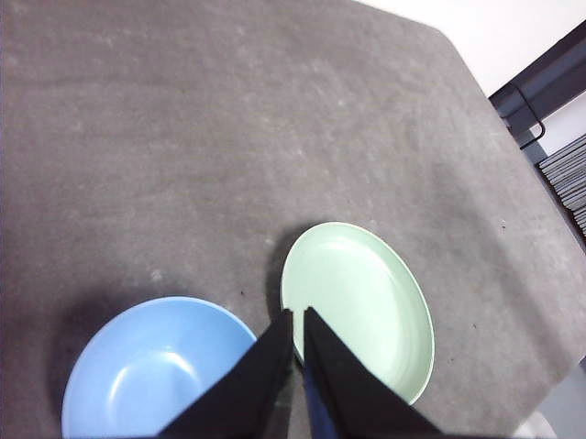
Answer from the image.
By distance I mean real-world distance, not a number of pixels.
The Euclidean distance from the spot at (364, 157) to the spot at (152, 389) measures 0.429 m.
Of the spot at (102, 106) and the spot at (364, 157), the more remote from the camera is the spot at (364, 157).
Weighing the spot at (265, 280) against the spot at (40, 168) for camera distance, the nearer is the spot at (40, 168).
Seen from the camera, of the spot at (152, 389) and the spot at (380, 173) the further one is the spot at (380, 173).
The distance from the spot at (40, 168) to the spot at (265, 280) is 0.218 m.
